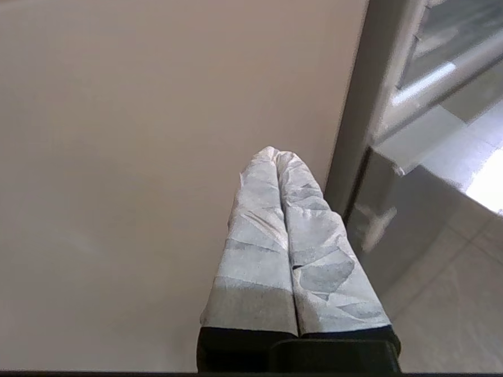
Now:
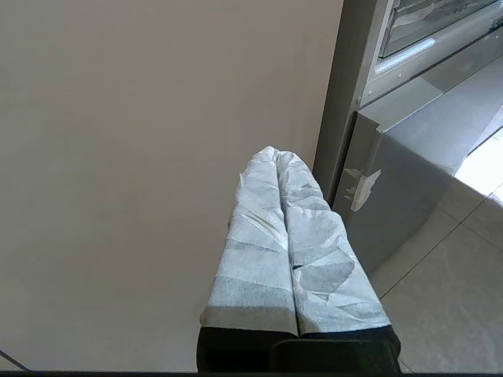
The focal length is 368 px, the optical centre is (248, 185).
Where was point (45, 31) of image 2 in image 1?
[4, 98]
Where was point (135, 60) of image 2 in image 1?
[120, 119]
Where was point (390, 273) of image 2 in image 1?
[398, 295]
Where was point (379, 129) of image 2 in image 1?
[394, 168]
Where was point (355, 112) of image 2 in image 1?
[369, 148]
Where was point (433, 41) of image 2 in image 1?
[453, 66]
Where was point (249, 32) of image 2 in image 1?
[255, 75]
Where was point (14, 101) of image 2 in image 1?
out of view
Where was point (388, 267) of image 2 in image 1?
[397, 288]
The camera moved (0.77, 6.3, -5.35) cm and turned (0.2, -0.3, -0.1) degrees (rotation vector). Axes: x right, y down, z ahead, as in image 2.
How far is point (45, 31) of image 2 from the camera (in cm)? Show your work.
In image 1: (4, 98)
Lens distortion: small
Without the rotation = (4, 98) rotated by (-0.2, 0.3, 0.1) degrees = (7, 99)
Disparity in y = 99 − 31 = 68 px
Pixels from centre = 99 − 185 = -86 px
Depth = (focal length × move down − pixels from centre × move ahead) ÷ disparity = (368 × 6.3 − (-86) × (-5.35)) ÷ 68 = (2318.4 − 460.1) ÷ 68 = 1858.3 ÷ 68 = 27.3 cm
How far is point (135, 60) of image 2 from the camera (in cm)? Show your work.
In image 1: (120, 119)
Lens distortion: small
Without the rotation = (120, 119) rotated by (-0.2, 0.3, 0.1) degrees = (122, 120)
Disparity in y = 120 − 60 = 60 px
Pixels from centre = 120 − 185 = -65 px
Depth = (focal length × move down − pixels from centre × move ahead) ÷ disparity = (368 × 6.3 − (-65) × (-5.35)) ÷ 60 = (2318.4 − 347.75) ÷ 60 = 1970.65 ÷ 60 = 32.8 cm
